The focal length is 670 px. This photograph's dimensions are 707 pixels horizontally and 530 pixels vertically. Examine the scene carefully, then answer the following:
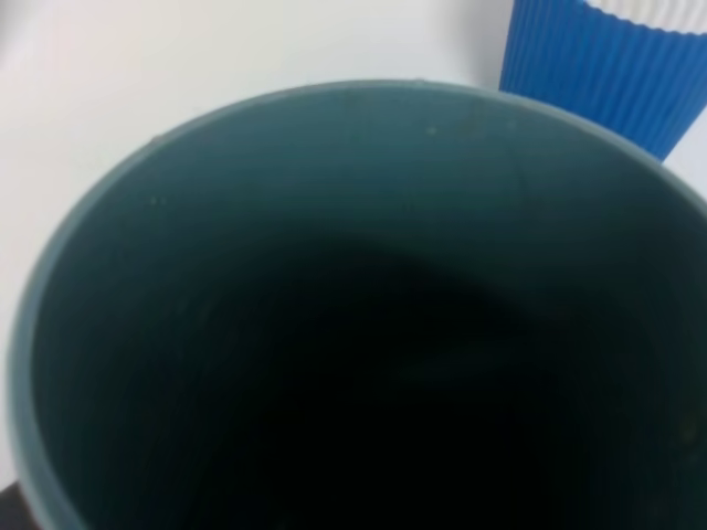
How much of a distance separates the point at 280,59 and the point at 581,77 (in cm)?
14.3

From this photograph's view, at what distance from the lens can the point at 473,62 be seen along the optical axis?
12.06 inches

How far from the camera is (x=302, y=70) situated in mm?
296

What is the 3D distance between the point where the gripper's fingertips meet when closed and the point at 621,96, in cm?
14.2

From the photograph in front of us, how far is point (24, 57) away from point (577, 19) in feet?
0.76

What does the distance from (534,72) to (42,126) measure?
187 millimetres

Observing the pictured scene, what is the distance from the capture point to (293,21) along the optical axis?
0.32 meters

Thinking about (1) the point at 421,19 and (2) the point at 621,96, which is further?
(1) the point at 421,19

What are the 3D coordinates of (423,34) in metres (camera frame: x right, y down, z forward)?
(0.032, -0.109, 0.318)

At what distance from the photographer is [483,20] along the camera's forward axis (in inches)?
12.95

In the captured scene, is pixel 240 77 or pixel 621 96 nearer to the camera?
pixel 621 96

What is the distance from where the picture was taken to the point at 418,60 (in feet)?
1.00

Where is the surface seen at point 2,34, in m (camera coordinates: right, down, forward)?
(-0.159, -0.104, 0.305)

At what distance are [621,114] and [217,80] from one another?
16.5 cm

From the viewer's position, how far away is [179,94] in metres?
0.28

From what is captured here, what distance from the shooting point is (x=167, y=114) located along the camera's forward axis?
0.27 metres

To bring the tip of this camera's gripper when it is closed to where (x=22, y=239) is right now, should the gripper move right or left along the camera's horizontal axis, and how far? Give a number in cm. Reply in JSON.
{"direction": "left", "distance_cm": 11.5}

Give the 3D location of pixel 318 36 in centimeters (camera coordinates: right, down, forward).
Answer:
(-1.7, -10.6, 31.3)

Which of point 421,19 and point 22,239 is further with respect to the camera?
point 421,19

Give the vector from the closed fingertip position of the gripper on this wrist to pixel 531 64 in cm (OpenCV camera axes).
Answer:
(5.5, -9.6, 10.3)

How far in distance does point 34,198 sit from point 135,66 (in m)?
0.08

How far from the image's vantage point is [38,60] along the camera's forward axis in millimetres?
294

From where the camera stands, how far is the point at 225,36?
12.21 inches

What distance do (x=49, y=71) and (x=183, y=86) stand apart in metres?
0.06
